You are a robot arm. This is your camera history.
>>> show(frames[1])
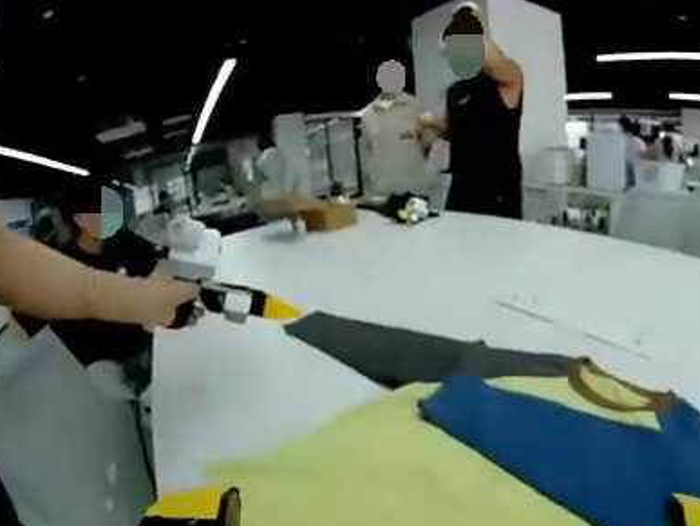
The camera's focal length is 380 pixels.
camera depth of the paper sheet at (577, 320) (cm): 50.3
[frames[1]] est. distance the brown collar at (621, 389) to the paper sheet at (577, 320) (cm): 19.4
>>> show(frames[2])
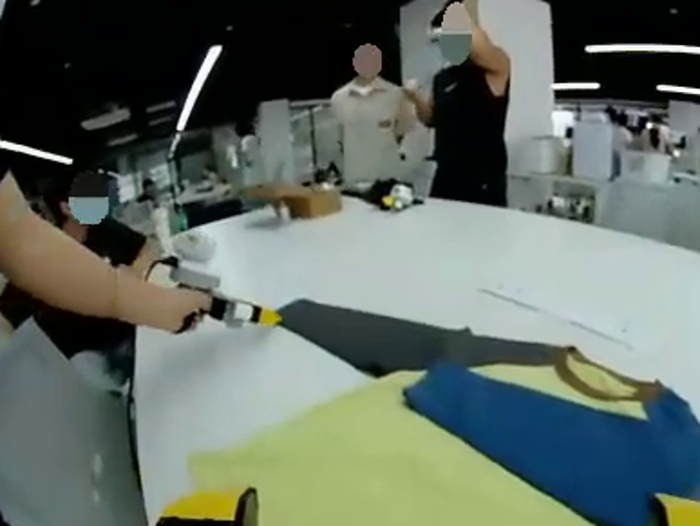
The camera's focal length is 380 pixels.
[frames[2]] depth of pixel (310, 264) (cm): 90.2
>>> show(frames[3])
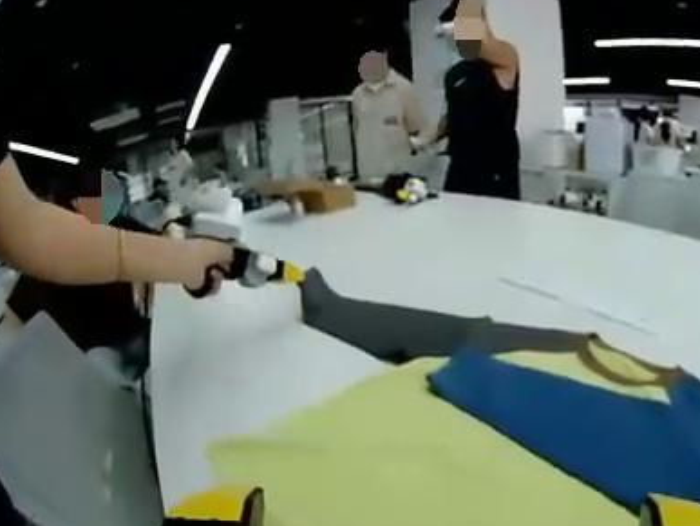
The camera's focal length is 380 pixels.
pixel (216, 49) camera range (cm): 395.0
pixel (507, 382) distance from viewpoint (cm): 34.7
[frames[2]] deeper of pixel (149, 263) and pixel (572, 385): pixel (149, 263)
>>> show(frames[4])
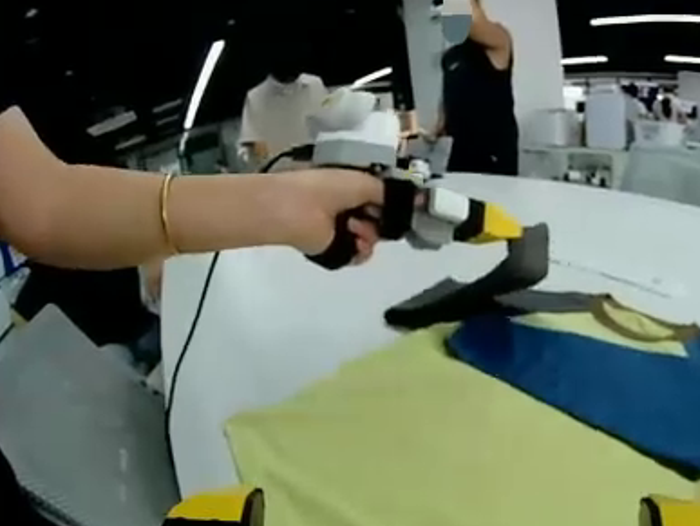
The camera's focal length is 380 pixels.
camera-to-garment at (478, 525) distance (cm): 18.5
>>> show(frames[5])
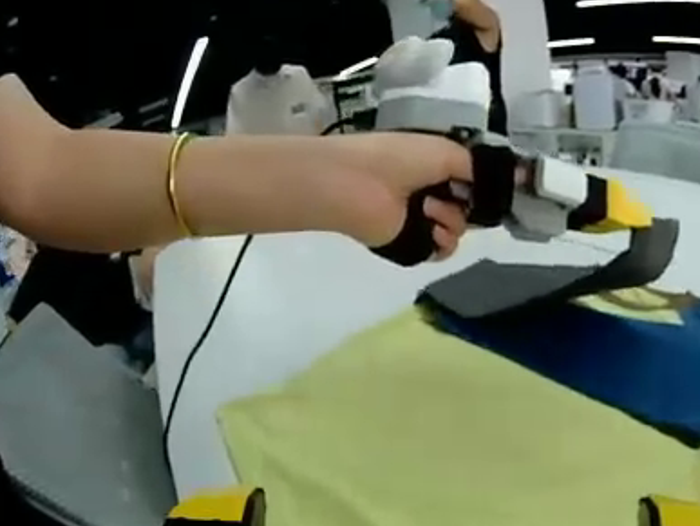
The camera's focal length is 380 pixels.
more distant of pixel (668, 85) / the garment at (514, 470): pixel (668, 85)
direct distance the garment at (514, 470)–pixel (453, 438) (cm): 5.2
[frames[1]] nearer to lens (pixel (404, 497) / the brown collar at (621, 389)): pixel (404, 497)
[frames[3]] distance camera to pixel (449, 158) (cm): 177.7
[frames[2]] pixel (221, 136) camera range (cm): 519.1
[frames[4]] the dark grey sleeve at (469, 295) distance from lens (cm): 40.9
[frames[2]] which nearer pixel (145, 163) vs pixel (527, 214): pixel (527, 214)
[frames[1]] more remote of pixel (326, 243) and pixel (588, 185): pixel (588, 185)
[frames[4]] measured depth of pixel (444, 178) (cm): 146.2
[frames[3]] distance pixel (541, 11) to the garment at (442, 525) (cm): 394.4
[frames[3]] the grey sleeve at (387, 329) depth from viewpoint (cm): 50.8
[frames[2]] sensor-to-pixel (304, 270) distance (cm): 87.3
